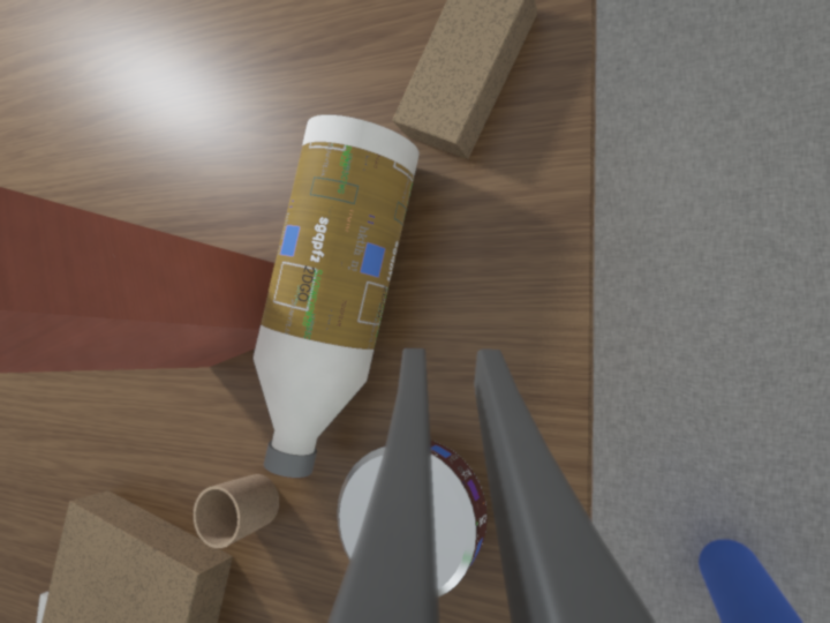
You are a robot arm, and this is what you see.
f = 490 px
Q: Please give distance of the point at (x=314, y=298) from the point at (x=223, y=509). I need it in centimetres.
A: 18.0
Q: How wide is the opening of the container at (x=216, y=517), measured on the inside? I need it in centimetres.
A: 3.5
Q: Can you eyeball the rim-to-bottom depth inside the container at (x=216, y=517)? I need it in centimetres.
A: 3.4
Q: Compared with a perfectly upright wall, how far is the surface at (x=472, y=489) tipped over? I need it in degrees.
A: 1
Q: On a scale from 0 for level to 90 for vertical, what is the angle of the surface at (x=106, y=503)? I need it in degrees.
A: 90
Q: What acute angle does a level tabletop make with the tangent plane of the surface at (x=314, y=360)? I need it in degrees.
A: 33
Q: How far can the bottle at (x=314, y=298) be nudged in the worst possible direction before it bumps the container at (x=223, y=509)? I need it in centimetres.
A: 3.2
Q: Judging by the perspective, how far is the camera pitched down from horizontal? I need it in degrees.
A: 68
